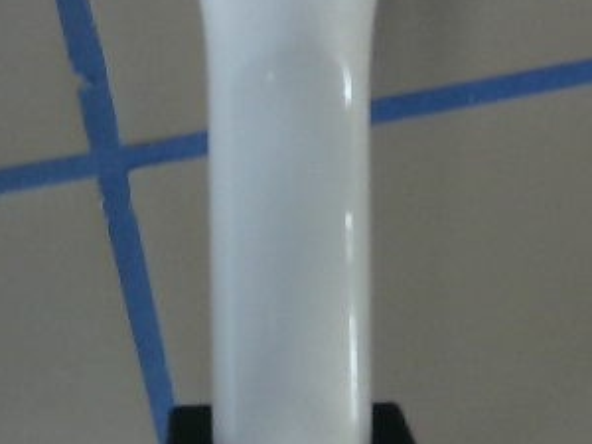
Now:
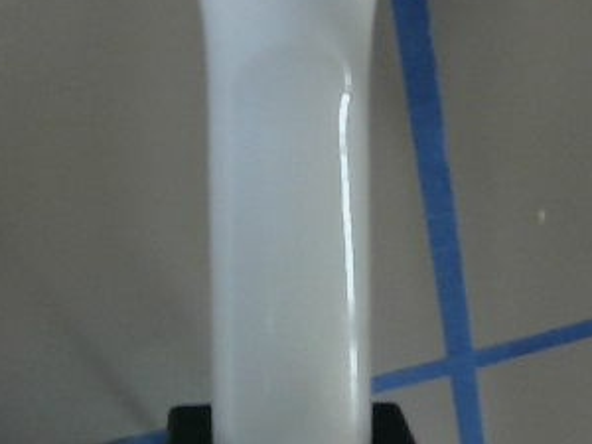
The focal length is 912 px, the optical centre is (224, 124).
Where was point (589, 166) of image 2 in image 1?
hidden
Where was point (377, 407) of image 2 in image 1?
on the gripper
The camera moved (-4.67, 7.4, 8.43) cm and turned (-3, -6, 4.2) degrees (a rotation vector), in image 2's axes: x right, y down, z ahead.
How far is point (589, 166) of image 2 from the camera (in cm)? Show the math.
In image 1: hidden, so can't triangulate
Depth by eye ≈ 28.3 cm
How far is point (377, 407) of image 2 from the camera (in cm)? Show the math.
In image 1: it moves with the camera, so can't triangulate
Depth by eye ≈ 15.5 cm
